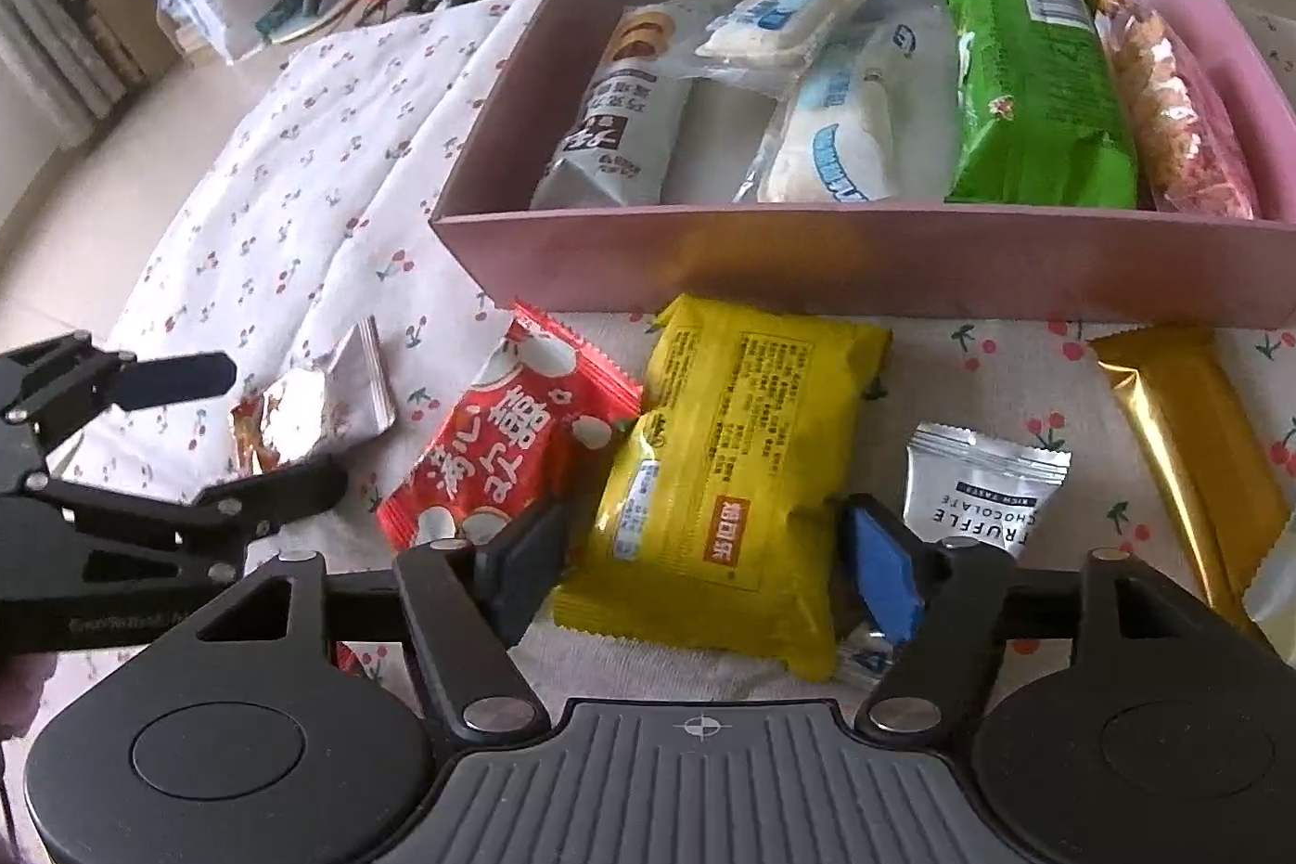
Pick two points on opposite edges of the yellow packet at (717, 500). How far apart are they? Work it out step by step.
Physical span ≈ 8.1 cm
Opposite edges: (692, 649), (751, 308)
Span in the image = √((751 − 692)² + (649 − 308)²) = 346 px
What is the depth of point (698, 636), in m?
0.140
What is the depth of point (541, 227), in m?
0.173
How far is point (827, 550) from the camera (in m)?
0.142
